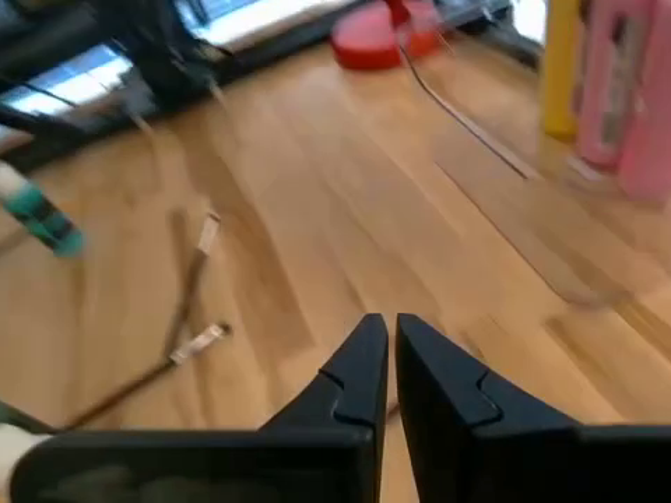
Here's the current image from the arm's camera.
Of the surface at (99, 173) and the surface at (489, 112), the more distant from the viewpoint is the surface at (99, 173).
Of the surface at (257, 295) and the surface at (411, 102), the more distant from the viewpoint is the surface at (411, 102).
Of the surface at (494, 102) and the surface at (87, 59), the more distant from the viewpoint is the surface at (87, 59).
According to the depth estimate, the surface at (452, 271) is 0.327m from the camera.
